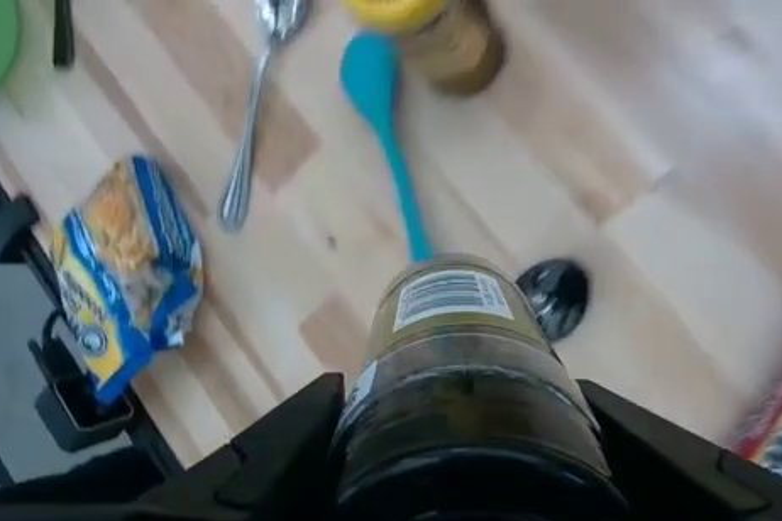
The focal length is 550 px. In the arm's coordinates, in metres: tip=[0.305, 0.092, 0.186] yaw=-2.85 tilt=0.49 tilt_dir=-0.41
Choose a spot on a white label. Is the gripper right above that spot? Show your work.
White label: pixel (451, 298)
Spot straight below the gripper: (460, 401)
Gap right in the image ~ -0.002 m
Gap up in the image ~ 0.020 m
Image right, in the arm's axes = (cos(yaw), sin(yaw)) = (cos(-2.85), sin(-2.85)) = (-0.958, -0.287)
Image up, in the arm's axes = (-sin(yaw), cos(yaw)) = (0.287, -0.958)
Move = gap right * image right + gap up * image up = -0.002 * (-0.958, -0.287) + 0.020 * (0.287, -0.958) = (0.008, -0.019) m
Target = tip + move = (0.305, 0.092) + (0.008, -0.019) = (0.313, 0.073) m
Length of the move = sqrt(0.008**2 + (-0.019)**2) = 0.021 m
Lined up (within 0.02 m)? 0.021 >= 0.02, so no
